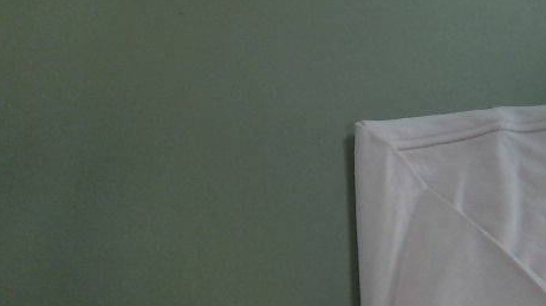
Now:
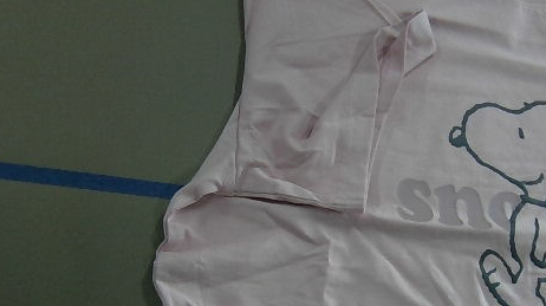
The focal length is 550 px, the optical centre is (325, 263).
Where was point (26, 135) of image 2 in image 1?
out of view
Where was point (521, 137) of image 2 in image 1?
out of view
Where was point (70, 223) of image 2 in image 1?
out of view
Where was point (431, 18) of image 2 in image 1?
out of view
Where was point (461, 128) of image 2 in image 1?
out of view
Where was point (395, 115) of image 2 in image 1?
out of view
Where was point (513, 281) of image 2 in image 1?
out of view
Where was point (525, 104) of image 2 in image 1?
out of view
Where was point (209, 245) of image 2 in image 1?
out of view
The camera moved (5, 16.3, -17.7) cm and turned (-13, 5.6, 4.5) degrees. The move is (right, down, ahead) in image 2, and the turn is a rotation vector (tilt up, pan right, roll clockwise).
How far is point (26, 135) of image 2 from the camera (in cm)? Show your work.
Match in image 1: out of view, so can't triangulate
Depth by eye ≈ 31.6 cm
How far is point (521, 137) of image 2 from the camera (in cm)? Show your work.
Match in image 1: out of view, so can't triangulate
Depth by eye ≈ 40.4 cm
